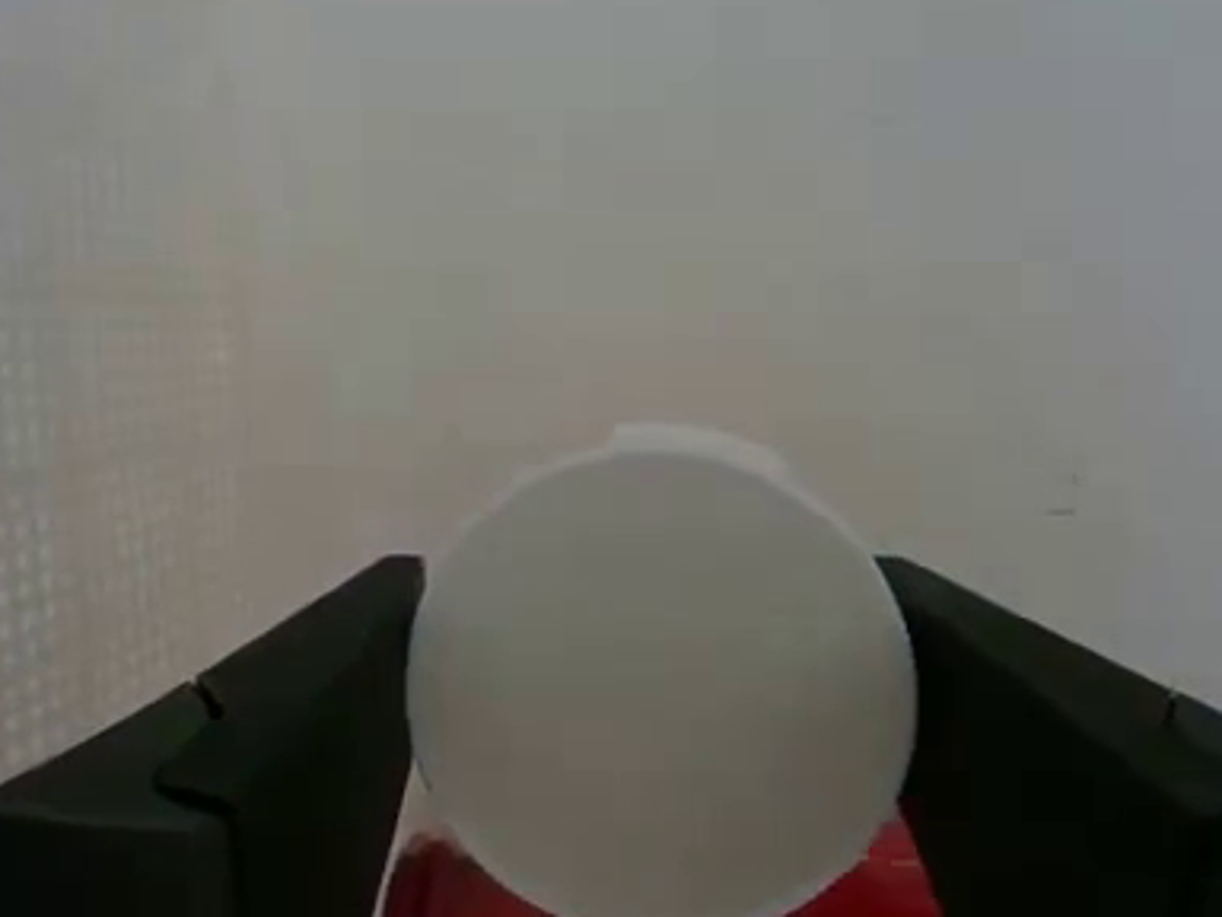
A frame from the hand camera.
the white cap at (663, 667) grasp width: 4.5 centimetres
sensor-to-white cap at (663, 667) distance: 9.2 centimetres
